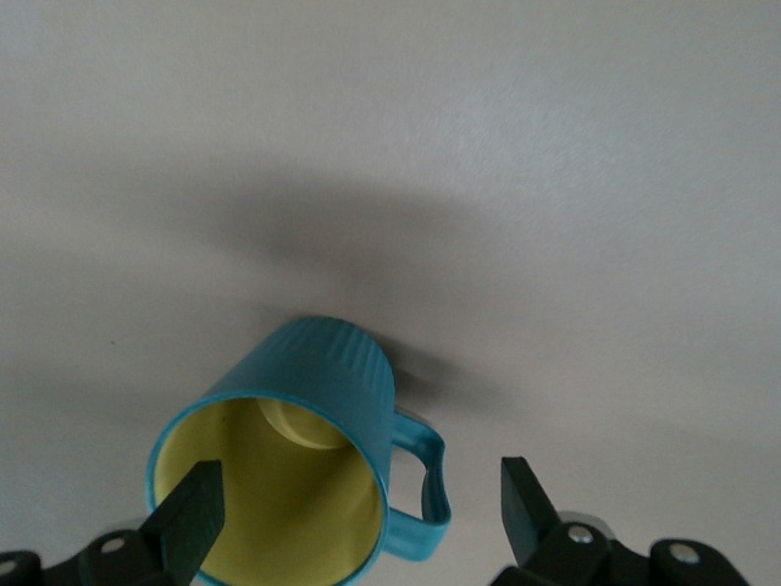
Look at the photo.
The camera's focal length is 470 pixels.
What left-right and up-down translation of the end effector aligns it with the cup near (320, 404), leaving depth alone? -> Left by 13 mm, then up by 26 mm.
